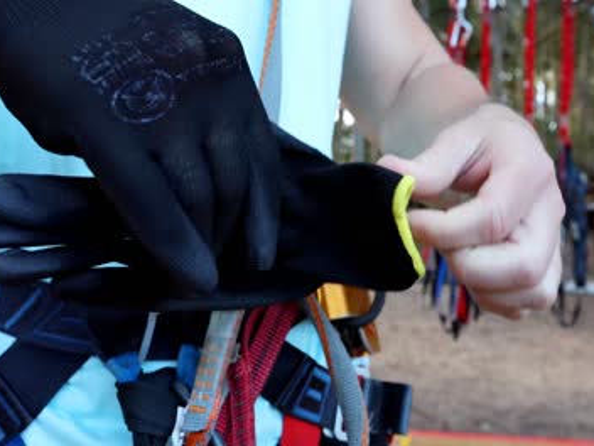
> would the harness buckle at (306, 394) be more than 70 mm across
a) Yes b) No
b
